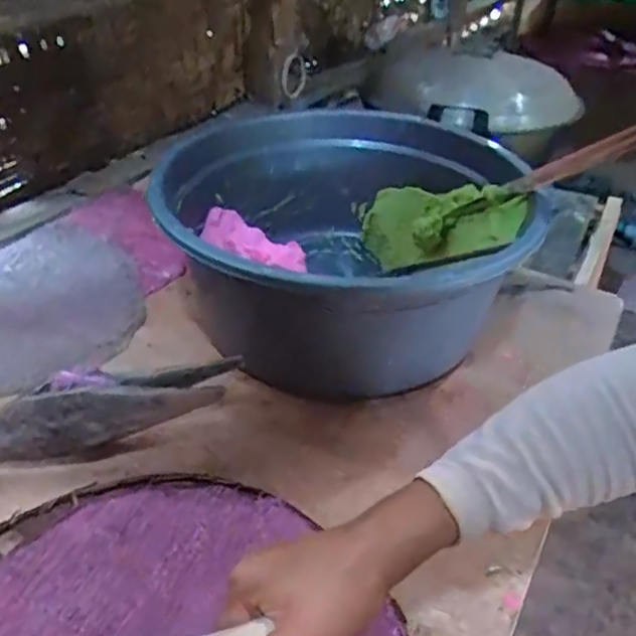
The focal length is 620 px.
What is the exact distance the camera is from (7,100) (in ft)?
3.051

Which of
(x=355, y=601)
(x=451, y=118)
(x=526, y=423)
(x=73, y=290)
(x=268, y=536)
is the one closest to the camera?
(x=355, y=601)

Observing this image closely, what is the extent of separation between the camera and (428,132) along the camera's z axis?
2.489 feet

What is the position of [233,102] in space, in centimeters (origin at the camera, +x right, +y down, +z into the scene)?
(-18.5, -47.4, 136.8)

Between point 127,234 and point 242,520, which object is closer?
point 242,520

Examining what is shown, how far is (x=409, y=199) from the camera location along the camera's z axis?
758 mm

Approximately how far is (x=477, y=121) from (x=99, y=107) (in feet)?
2.175

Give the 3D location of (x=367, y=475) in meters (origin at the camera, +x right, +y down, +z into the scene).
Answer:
(0.045, 0.143, 0.567)

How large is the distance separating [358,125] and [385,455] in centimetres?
43.8

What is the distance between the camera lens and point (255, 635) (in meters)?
0.298

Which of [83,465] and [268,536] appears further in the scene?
[83,465]

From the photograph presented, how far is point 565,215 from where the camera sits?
150.1 cm

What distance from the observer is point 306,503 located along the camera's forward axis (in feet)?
1.763

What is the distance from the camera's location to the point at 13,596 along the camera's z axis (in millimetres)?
443

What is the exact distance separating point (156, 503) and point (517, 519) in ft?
0.982

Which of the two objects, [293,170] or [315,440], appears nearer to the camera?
[315,440]

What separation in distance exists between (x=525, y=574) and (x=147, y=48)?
105.7 cm

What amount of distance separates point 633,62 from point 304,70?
102.1 cm

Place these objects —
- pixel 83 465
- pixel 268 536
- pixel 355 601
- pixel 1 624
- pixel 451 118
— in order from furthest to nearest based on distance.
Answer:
pixel 451 118, pixel 83 465, pixel 268 536, pixel 1 624, pixel 355 601

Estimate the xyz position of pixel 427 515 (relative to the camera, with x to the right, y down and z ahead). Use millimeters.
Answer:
(58, 105, 329)

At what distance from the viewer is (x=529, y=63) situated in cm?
109.9

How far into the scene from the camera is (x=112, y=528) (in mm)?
492

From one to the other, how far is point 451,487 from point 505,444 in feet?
0.125
